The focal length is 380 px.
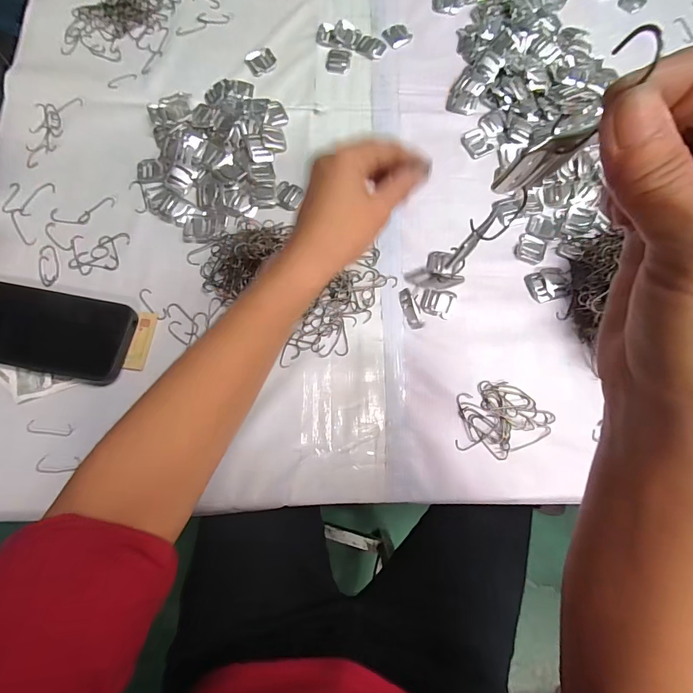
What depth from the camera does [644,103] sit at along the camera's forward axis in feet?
0.350

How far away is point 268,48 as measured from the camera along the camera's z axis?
50.8cm

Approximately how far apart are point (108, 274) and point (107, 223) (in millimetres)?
64

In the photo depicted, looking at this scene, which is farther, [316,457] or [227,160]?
[227,160]

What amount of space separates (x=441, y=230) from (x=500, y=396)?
0.635 feet

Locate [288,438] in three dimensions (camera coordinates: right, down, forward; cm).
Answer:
(-5.7, 9.0, 37.5)

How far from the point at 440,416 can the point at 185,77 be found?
51.9 cm

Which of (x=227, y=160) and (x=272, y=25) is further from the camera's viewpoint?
(x=272, y=25)

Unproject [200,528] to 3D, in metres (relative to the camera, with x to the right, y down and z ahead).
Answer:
(-0.168, 0.208, 0.437)

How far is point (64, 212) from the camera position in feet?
1.401

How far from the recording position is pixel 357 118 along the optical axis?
0.477 m

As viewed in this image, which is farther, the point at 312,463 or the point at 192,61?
the point at 192,61

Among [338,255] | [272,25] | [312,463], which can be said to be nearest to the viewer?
[338,255]

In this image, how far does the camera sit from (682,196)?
4.23 inches

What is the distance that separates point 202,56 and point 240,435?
490mm

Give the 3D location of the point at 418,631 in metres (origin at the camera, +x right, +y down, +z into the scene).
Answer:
(0.071, 0.281, 0.376)

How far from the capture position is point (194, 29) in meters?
0.515

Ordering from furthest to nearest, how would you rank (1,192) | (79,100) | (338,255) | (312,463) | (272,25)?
(272,25) > (79,100) > (1,192) > (312,463) > (338,255)

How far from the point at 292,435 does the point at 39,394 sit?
0.817 feet

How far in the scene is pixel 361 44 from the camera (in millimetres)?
509

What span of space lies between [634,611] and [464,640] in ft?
0.897

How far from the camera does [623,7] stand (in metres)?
0.548

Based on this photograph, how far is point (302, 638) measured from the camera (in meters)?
0.360
